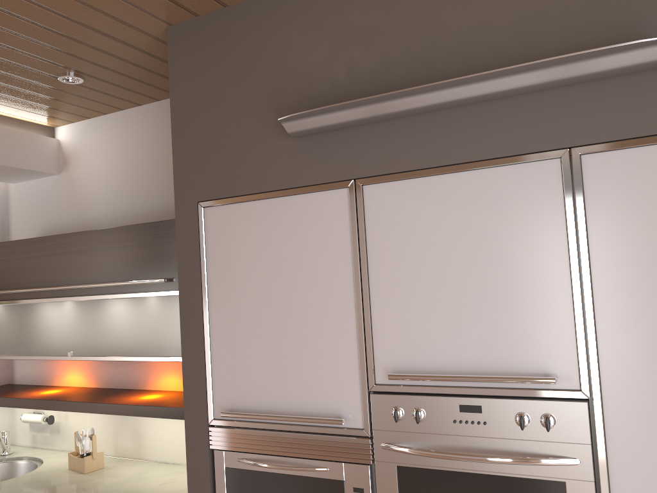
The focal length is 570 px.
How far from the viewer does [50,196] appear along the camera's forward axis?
10.5ft

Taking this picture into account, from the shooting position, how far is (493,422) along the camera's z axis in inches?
59.3

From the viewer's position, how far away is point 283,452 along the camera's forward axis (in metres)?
1.80

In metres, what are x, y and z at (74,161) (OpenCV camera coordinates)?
(-1.40, -0.47, 3.13)

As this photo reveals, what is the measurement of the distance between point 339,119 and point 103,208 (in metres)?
1.84

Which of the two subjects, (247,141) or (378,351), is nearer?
(378,351)

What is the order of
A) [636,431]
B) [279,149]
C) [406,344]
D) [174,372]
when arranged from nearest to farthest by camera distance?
1. [636,431]
2. [406,344]
3. [279,149]
4. [174,372]

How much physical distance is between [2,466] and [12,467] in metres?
0.05

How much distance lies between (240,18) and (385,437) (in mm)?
1418

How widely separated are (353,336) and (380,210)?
385 mm

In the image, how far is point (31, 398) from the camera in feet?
9.16

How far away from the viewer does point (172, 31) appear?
205cm

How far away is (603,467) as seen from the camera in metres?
1.39

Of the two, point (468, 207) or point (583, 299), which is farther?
point (468, 207)

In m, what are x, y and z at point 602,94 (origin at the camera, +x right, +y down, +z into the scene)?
(0.68, -0.38, 1.41)

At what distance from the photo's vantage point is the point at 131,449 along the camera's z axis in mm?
2891

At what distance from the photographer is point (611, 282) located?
1.40m

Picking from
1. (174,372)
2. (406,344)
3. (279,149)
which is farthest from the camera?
(174,372)

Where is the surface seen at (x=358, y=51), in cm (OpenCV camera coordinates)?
(9, -59, 171)

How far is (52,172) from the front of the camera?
3.14 meters

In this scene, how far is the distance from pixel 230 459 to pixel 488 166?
1.25 m

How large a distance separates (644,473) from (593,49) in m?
1.00

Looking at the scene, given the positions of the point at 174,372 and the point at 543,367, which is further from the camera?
the point at 174,372
